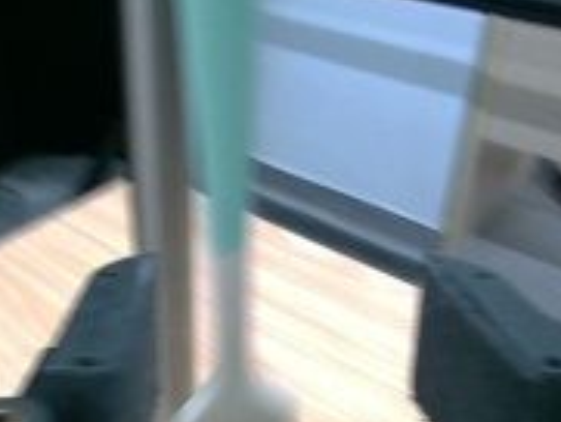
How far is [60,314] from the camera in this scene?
0.553 metres

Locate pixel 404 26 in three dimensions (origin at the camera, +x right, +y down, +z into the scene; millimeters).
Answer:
(277, -416, 1589)

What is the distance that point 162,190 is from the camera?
186mm

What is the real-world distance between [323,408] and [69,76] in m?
1.682

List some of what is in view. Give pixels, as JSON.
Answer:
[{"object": "utensil", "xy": [224, 203]}]

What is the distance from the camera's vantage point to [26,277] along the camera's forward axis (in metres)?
0.595

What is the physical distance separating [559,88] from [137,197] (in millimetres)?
1444

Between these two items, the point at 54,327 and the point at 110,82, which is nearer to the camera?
the point at 54,327

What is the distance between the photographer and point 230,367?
0.146m

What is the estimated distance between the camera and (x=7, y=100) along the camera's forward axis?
1.788m

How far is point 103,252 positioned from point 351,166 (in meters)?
1.252

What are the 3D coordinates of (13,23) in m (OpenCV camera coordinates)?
(-0.688, -0.482, 1.724)

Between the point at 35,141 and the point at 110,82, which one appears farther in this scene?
the point at 110,82

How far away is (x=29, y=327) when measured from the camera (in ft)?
1.765

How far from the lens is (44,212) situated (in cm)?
185.5

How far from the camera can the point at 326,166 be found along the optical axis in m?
1.876

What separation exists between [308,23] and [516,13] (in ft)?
2.321

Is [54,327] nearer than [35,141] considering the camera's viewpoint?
Yes
